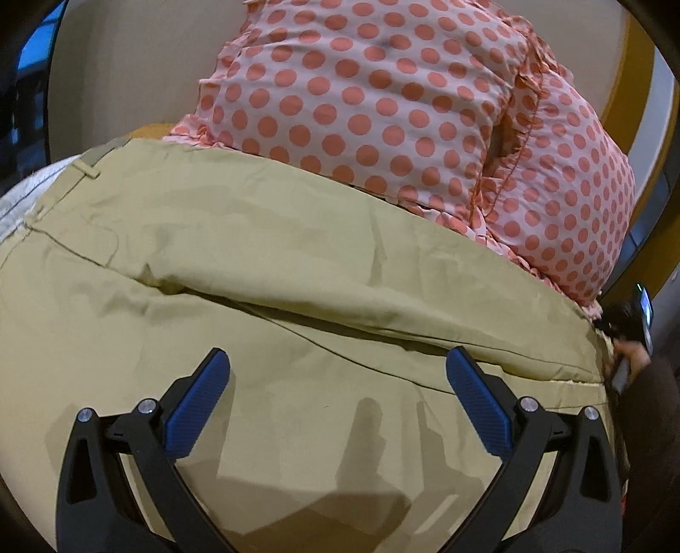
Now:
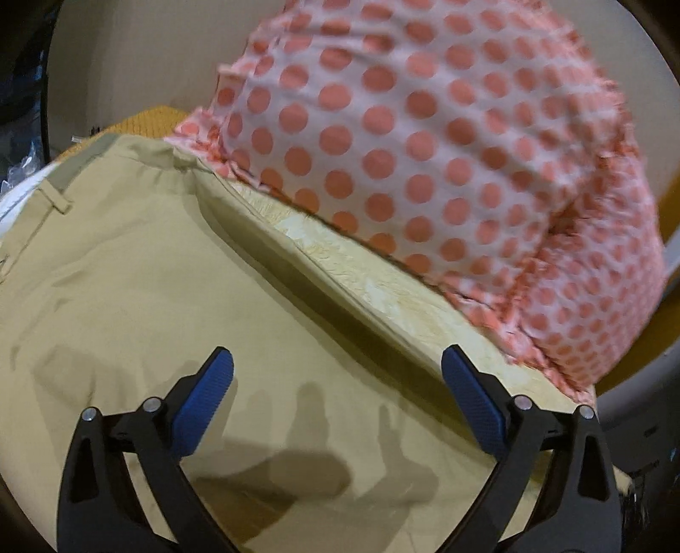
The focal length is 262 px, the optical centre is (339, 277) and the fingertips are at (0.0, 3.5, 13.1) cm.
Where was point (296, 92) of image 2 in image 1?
[258, 81]
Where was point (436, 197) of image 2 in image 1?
[373, 128]
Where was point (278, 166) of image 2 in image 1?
[254, 134]
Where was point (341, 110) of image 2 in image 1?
[292, 85]
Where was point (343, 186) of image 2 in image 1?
[303, 136]
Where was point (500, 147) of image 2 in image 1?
[414, 82]
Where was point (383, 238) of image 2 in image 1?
[342, 169]
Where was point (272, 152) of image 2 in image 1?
[247, 125]
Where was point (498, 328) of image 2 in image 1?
[468, 232]
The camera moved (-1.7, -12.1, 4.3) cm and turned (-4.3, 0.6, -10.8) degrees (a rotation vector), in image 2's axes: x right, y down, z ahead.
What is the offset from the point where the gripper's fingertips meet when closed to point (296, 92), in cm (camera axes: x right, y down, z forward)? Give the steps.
Match in image 1: (258, 81)
Lens distortion: too large to triangulate
Depth ≈ 19.6 cm
Right of the camera ≈ -4.1 cm
Down from the camera ≈ -17.1 cm
Offset = (right, down, depth) - fingertips = (-4.1, -17.1, 19.6) - (0.0, 3.5, 13.1) = (-4.1, -20.6, 6.5) cm
Between the fingers? no
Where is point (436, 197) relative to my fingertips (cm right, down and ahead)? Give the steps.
Match in image 1: (373, 128)
Lens distortion: too large to triangulate
Depth ≈ 23.5 cm
Right of the camera ≈ 9.4 cm
Down from the camera ≈ -7.9 cm
Offset = (right, down, depth) - fingertips = (9.4, -7.9, 23.5) - (0.0, 3.5, 13.1) = (9.4, -11.4, 10.4) cm
Between the fingers? no
